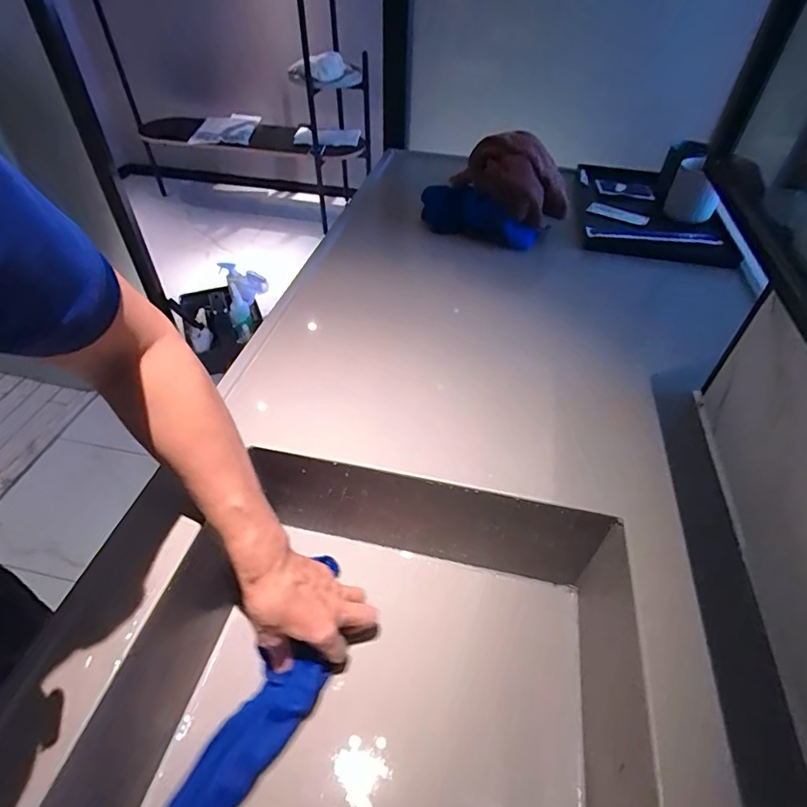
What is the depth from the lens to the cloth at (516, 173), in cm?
80.9
